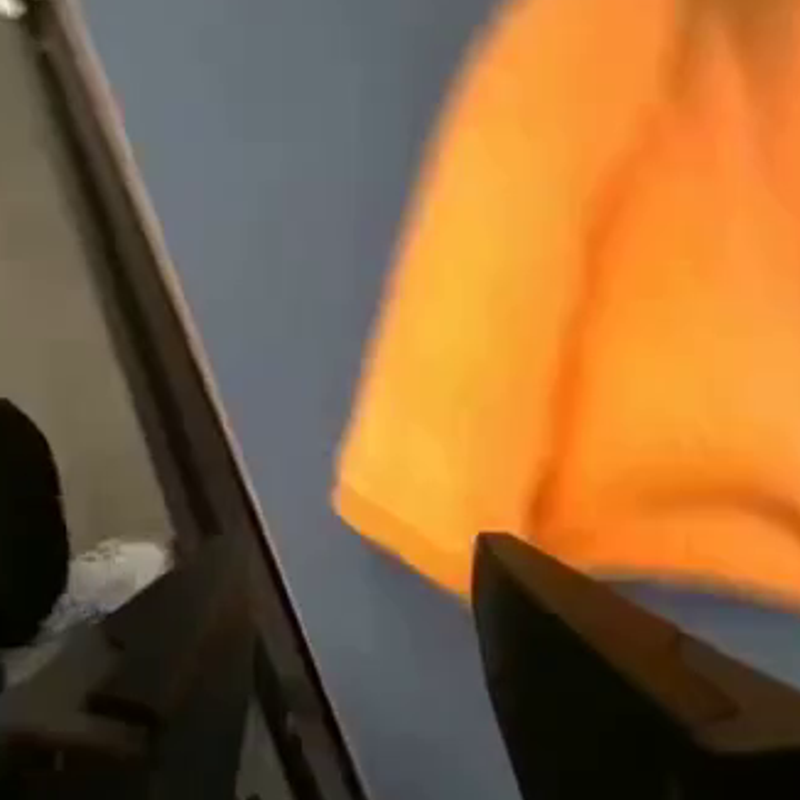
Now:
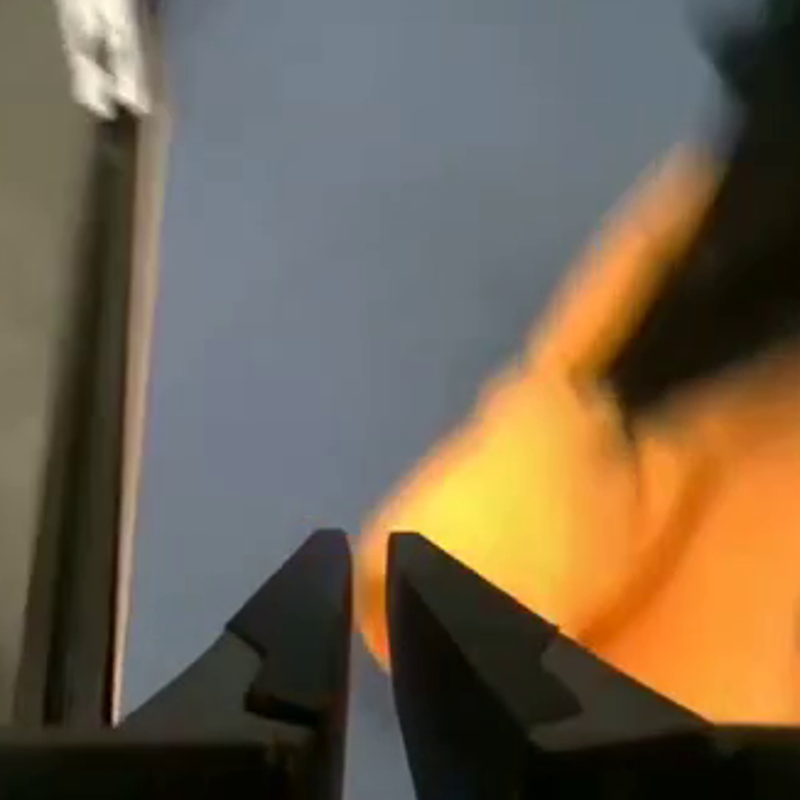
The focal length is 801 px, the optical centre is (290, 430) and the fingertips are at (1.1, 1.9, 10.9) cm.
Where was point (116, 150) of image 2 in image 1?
[42, 42]
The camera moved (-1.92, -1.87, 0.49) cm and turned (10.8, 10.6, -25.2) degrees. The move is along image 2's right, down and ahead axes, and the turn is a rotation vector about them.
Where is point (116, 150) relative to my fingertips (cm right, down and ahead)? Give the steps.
Same point in image 1: (42, 42)
Lens distortion: small
Without the rotation = (42, 42) rotated by (-10.8, -10.6, 25.2) degrees = (59, 99)
Disparity in x = 59 − 116 = -57 px
Pixels from centre = 59 − 290 = -231 px
Depth = (focal length × move right − pixels from centre × move ahead) ÷ disparity = (801 × (-1.92) − (-231) × 0.49) ÷ (-57) = (-1537.92 − (-113.19)) ÷ (-57) = -1424.73 ÷ (-57) = 25.0 cm
Right of the camera = (x − centre x) × depth ÷ focal length = (116 − 290) × 25.0 ÷ 801 = -5.4 cm
Down from the camera = (y − centre y) × depth ÷ focal length = (150 − 430) × 25.0 ÷ 801 = -8.7 cm
From the fingertips = (right, down, depth) − fingertips = (-5.4, -8.7, 25.0) − (1.1, 1.9, 10.9) = (-6.5, -10.6, 14.1) cm
Would closing now pinch that exact spot? no
